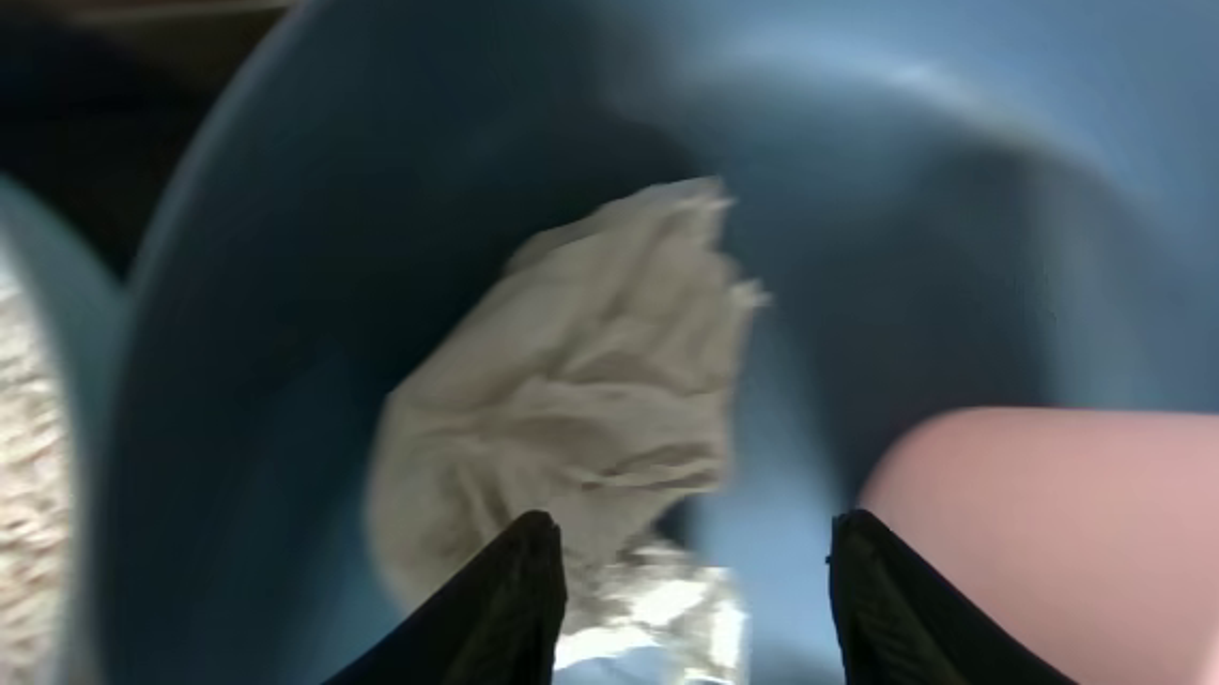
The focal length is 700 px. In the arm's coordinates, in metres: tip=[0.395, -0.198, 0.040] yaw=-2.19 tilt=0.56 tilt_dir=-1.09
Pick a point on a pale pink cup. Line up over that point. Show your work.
Pale pink cup: at (1151, 536)
Going straight down, the gripper lands at: (642, 498)
Offset right in the picture: about 0.046 m
Offset up in the picture: about 0.006 m (as if seen from straight overhead; perspective puts the point's pixel below the landing spot)
Picture right, in the arm's axes = (cos(yaw), sin(yaw)) = (cos(-2.19), sin(-2.19)) = (-0.580, -0.814)
Picture up, in the arm's axes = (-sin(yaw), cos(yaw)) = (0.814, -0.580)
Move = offset right * picture right + offset up * picture up = 0.046 * (-0.580, -0.814) + 0.006 * (0.814, -0.580) = (-0.022, -0.041) m
Goal = tip + move = (0.395, -0.198) + (-0.022, -0.041) = (0.373, -0.239) m
Length of the move = sqrt((-0.022)^2 + (-0.041)^2) = 0.047 m
Already lined up (within 0.02 m)? 0.047 >= 0.02, so no
